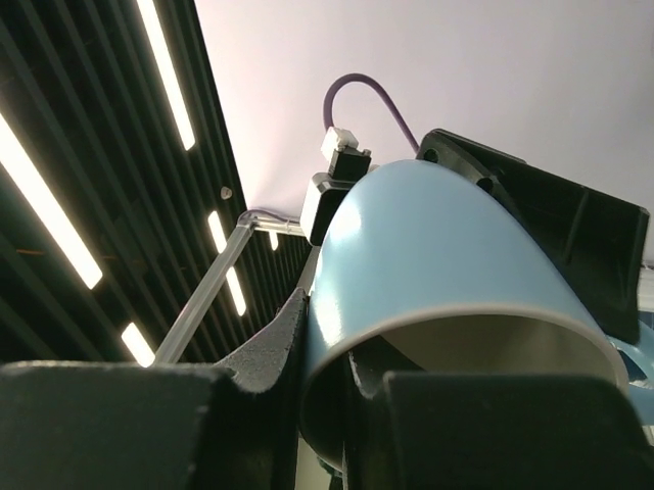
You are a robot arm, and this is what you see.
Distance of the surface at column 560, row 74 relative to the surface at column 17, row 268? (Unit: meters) 1.897
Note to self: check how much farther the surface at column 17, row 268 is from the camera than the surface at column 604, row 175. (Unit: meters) 0.863
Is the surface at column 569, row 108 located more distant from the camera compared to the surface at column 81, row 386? yes
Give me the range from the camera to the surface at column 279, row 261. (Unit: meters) 4.229
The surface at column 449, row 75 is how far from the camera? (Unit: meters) 0.657
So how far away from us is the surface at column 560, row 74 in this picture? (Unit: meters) 0.617
